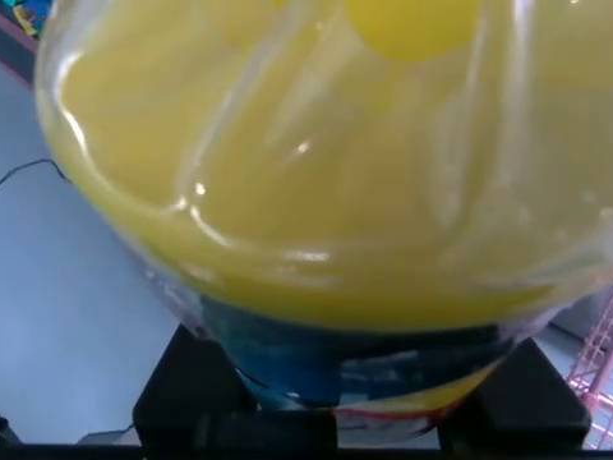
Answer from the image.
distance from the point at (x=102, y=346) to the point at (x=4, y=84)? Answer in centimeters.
132.0 centimeters or so.
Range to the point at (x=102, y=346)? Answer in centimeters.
I'd estimate 129.8 centimeters.
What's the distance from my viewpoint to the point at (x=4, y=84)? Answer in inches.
71.4 inches, roughly.
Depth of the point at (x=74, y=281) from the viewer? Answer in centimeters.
The point at (x=74, y=281) sits about 140.7 centimeters away.
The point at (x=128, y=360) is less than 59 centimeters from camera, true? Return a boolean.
false
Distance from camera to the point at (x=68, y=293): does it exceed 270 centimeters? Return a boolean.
false
